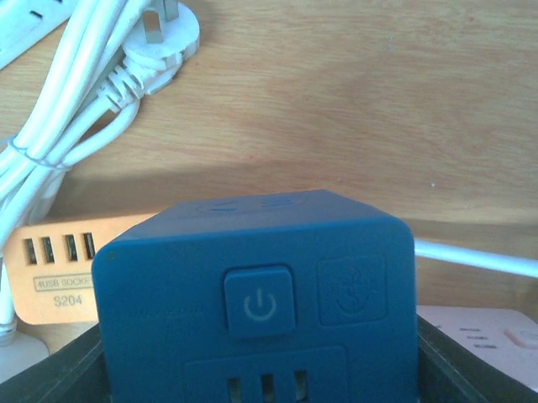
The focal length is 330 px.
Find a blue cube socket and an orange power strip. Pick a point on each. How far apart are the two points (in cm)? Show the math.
Blue cube socket: pixel (277, 298), depth ≈ 5.8 cm
Orange power strip: pixel (47, 256), depth ≈ 15.5 cm
Offset in the image plane ≈ 10.6 cm
Depth offset = 15.5 - 5.8 = 9.7 cm
Distance = √(offset in the image plane² + depth offset²) = √(10.6² + 9.7²) = 14.4 cm
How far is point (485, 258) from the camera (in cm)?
14.4
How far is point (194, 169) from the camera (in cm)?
17.1
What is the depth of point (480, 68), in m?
0.15
